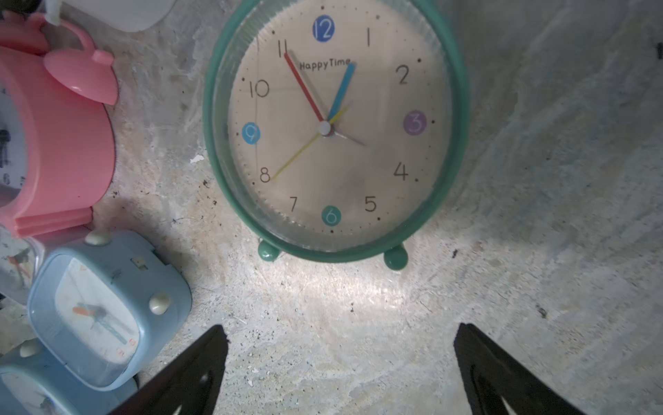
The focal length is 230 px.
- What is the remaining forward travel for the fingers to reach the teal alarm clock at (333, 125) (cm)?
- Approx. 6.6 centimetres.
